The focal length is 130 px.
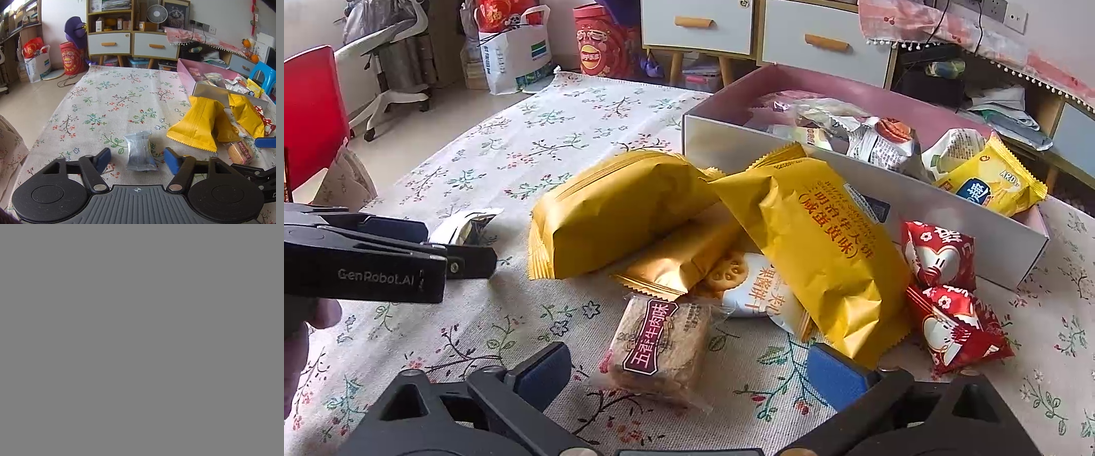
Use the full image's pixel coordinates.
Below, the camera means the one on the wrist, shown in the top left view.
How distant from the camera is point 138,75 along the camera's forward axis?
345 millimetres

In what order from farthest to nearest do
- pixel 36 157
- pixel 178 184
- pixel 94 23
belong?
1. pixel 94 23
2. pixel 36 157
3. pixel 178 184

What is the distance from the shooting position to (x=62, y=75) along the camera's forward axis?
3.749ft

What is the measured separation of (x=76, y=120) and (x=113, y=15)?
117.0 cm

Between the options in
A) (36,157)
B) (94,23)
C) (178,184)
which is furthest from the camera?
(94,23)

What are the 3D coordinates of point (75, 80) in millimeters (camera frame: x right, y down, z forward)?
(-571, -350, 1037)

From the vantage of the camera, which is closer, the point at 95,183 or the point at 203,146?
the point at 95,183

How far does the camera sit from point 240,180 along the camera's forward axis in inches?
2.08

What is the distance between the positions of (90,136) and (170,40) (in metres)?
1.00

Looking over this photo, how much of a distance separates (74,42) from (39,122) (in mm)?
748

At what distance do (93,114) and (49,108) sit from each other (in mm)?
773

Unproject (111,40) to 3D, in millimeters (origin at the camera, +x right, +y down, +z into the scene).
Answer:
(-217, -633, 893)

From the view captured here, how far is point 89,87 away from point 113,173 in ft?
0.74

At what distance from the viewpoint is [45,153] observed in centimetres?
14.7

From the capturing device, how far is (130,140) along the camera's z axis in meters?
0.15

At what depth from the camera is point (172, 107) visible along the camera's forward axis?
0.24 meters

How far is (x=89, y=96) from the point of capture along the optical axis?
10.24 inches

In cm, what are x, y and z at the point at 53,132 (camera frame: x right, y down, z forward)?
(-14.0, 2.2, 17.9)

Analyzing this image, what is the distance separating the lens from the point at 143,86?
0.30 meters

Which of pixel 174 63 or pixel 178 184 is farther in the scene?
pixel 174 63

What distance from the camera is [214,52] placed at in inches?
36.70

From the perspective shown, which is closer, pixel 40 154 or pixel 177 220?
pixel 177 220

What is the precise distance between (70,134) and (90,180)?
0.448 feet
